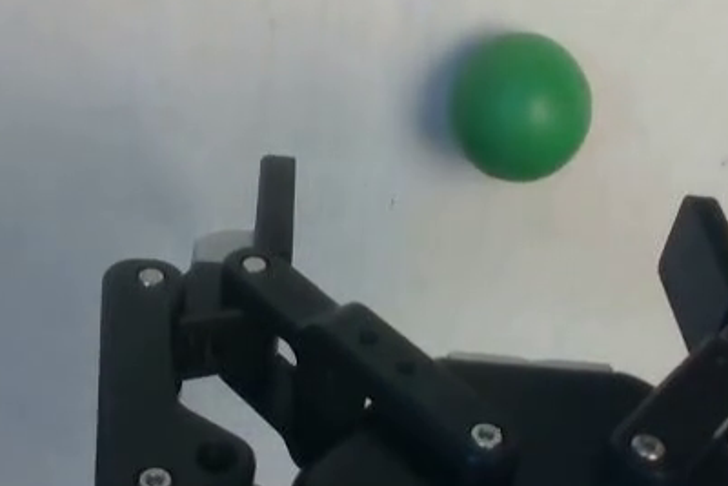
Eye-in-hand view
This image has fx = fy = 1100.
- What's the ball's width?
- Around 1.6 inches.
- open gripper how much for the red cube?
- Not in frame.
